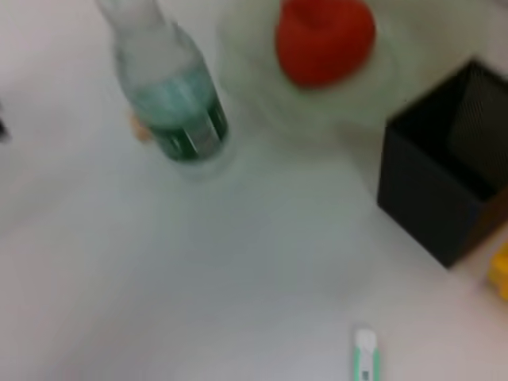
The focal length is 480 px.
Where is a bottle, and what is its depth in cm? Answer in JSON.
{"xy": [170, 102], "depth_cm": 32.1}
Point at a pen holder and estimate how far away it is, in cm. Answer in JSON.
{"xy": [440, 182], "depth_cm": 26.4}
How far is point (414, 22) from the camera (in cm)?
41.8
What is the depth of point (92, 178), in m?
0.409
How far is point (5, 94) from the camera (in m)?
0.473
